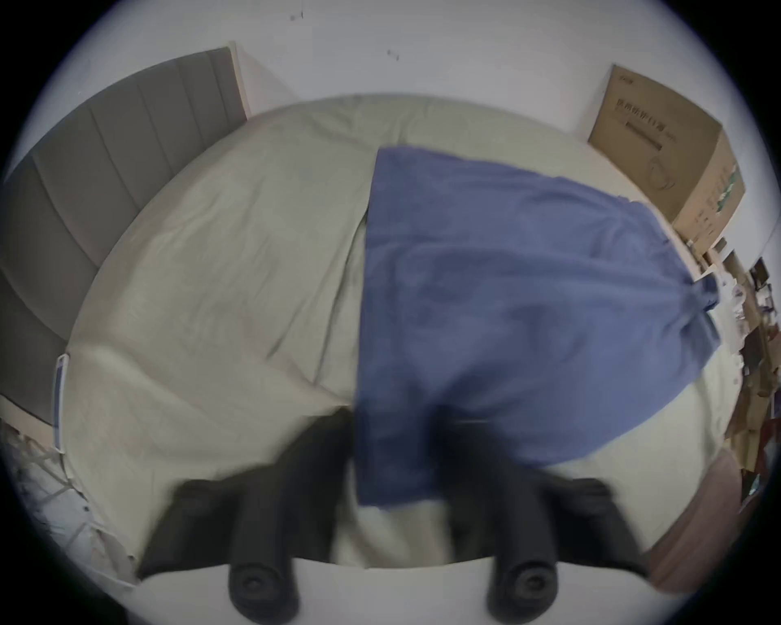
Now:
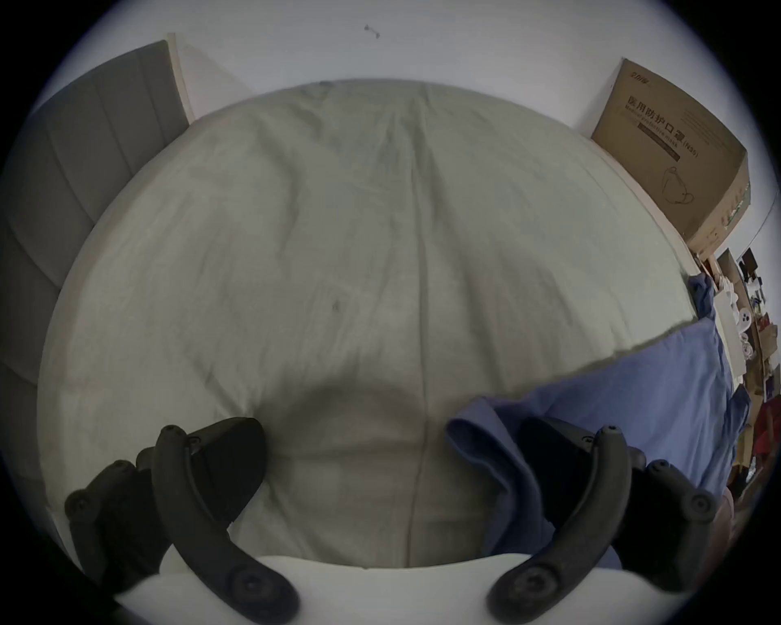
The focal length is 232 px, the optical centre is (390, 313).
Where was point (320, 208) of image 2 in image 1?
[341, 158]
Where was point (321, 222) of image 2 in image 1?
[341, 161]
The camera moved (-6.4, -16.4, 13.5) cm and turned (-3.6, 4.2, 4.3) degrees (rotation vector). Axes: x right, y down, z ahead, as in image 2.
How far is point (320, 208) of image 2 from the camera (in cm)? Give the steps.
Match in image 1: (341, 158)
Lens distortion: too large to triangulate
Depth ~ 10.9 cm
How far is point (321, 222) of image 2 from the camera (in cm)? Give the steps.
Match in image 1: (341, 161)
Lens distortion: too large to triangulate
Depth ~ 10.4 cm
